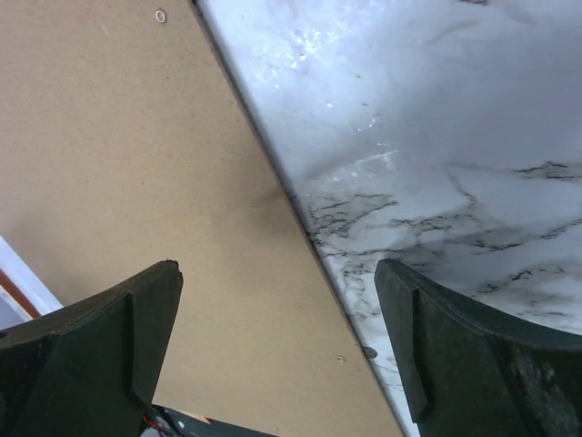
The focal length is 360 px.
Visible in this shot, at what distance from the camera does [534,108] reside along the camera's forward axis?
95 mm

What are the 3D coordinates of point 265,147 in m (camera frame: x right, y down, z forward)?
(-0.012, -0.030, 0.147)

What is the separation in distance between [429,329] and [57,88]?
0.706 ft

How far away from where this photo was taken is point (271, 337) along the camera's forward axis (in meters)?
0.227

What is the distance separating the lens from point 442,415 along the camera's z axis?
0.088 m

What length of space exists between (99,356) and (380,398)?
176 millimetres

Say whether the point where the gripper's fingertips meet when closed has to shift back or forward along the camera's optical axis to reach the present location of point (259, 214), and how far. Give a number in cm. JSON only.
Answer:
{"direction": "forward", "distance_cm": 2.2}

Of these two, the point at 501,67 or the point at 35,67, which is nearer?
the point at 501,67

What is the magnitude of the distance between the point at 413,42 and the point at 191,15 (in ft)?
0.263

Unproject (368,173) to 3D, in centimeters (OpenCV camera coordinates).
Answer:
(2.8, -1.7, 13.1)

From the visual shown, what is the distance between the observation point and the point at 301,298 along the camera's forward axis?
19.0cm

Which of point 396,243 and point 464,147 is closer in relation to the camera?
point 464,147

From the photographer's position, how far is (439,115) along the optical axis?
0.353 feet

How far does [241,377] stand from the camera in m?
0.285

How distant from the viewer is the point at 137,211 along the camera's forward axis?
220 millimetres

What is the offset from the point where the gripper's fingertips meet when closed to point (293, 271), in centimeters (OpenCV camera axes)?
(0.6, 0.6, 3.3)

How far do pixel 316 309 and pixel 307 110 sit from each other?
106 millimetres

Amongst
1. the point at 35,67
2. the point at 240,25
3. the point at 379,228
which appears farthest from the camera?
the point at 35,67

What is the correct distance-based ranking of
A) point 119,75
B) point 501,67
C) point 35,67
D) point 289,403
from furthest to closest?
point 289,403
point 35,67
point 119,75
point 501,67

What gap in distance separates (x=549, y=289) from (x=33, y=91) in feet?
0.886

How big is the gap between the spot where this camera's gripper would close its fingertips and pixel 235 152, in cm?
5.3

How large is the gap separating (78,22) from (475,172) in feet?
0.577

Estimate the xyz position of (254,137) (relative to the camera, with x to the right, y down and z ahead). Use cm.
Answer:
(-1.6, -3.4, 14.6)

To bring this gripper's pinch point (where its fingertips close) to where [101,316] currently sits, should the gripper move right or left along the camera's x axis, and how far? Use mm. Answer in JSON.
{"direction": "left", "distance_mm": 41}

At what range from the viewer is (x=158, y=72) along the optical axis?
0.498ft

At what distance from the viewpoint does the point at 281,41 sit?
11.8 centimetres

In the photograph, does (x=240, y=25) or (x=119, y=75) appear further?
(x=119, y=75)
